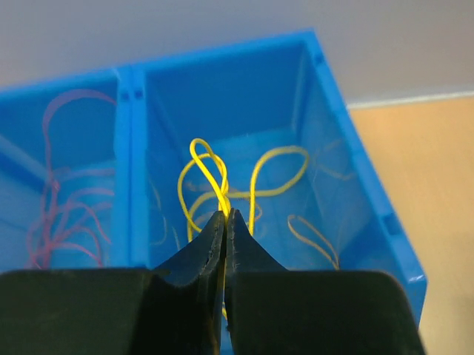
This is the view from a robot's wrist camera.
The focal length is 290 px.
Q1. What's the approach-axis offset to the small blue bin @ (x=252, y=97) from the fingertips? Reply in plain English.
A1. Still 6.2 inches.

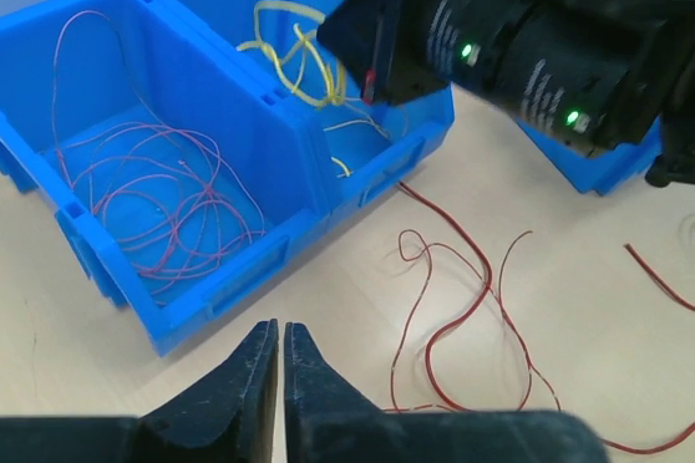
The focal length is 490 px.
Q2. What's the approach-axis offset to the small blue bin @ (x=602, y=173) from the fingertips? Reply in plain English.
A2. Still 10.4 inches.

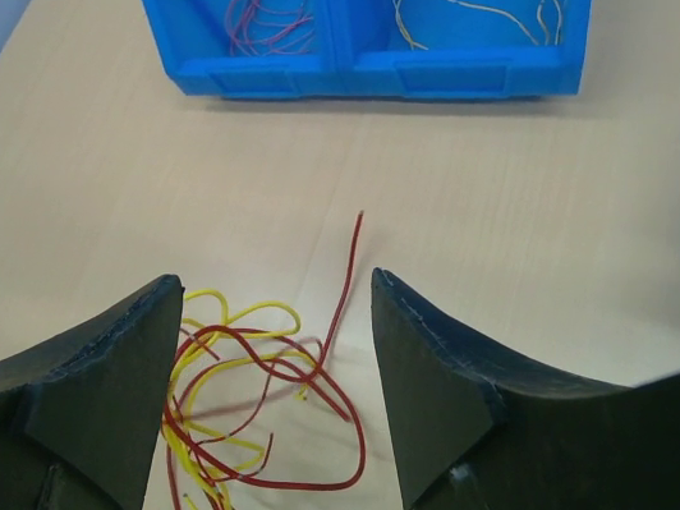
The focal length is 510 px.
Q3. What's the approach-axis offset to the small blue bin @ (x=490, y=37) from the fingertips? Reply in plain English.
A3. Still 10.5 inches.

